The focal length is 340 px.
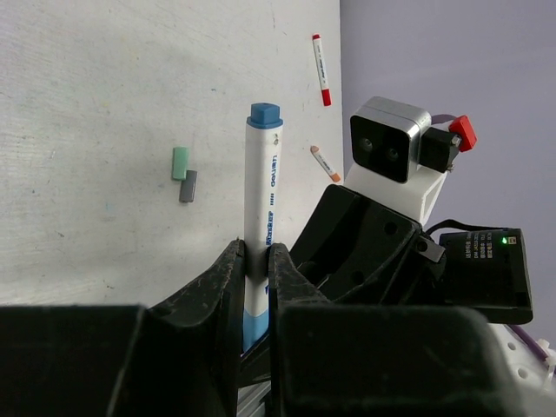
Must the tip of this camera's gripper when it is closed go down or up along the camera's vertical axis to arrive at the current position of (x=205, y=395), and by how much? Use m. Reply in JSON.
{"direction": "down", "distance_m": 0.021}

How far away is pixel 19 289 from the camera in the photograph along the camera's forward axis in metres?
0.213

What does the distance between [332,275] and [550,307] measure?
0.627 metres

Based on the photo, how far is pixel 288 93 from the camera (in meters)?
0.514

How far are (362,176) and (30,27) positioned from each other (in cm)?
23.5

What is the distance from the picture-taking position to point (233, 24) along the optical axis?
1.305 feet

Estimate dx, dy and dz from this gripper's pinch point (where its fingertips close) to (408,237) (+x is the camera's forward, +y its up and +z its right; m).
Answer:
(0.034, 0.003, 0.079)

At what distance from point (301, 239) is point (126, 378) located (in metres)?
0.176

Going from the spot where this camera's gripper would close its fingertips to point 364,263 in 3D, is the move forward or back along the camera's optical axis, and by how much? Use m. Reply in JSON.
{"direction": "forward", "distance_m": 0.036}

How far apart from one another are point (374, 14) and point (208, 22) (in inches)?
19.96

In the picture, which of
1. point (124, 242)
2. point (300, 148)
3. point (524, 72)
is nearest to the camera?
point (124, 242)

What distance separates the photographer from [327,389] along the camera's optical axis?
29 mm

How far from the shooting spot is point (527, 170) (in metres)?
0.607

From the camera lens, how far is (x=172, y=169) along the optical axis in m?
0.320

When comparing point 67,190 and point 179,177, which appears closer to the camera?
point 67,190

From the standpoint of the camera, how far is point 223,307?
8.2 cm

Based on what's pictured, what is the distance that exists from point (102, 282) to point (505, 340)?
342 mm

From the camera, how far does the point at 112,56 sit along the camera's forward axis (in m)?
0.266

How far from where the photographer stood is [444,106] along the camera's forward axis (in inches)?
26.20

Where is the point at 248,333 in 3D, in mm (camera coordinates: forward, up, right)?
(157, -56, -10)

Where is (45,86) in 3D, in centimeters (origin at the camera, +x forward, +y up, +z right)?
(22.5, 8.4, -15.1)

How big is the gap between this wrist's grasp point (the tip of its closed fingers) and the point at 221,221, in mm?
239

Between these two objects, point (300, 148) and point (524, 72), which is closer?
point (300, 148)

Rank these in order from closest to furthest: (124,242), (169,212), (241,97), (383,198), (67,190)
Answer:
1. (383,198)
2. (67,190)
3. (124,242)
4. (169,212)
5. (241,97)

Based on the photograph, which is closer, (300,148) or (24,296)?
(24,296)

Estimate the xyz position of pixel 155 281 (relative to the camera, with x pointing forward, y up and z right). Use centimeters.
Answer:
(30.5, -6.3, -10.4)

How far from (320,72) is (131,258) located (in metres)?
0.483
